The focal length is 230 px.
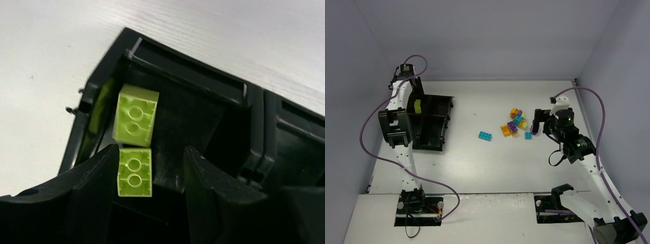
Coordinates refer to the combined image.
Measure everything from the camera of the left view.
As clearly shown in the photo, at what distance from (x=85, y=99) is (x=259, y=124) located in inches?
4.70

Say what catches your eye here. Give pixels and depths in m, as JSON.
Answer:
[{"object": "corner wall", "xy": [178, 72], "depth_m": 0.170}, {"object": "yellow-green brick", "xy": [134, 173], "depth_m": 0.212}]

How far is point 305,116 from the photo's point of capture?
182 mm

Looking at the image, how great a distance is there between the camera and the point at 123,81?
0.197 metres

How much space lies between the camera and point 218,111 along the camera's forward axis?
0.709 ft

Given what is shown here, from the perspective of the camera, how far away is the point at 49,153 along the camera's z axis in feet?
0.765

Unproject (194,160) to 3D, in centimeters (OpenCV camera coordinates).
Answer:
(1.6, 1.9, 11.3)

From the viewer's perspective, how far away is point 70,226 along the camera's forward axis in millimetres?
70

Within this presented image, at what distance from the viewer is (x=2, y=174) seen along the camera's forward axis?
240mm

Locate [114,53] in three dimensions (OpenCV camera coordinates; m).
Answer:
(-0.033, -0.048, 0.159)

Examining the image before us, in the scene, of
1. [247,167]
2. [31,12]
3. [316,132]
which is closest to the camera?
[247,167]

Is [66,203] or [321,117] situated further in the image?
[321,117]

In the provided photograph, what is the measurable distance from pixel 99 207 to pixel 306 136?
0.163 meters

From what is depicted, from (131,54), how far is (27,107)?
0.421ft

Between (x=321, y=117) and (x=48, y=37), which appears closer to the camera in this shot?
(x=321, y=117)

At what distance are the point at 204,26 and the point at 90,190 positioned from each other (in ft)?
0.558

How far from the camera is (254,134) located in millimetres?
157

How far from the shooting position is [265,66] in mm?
210
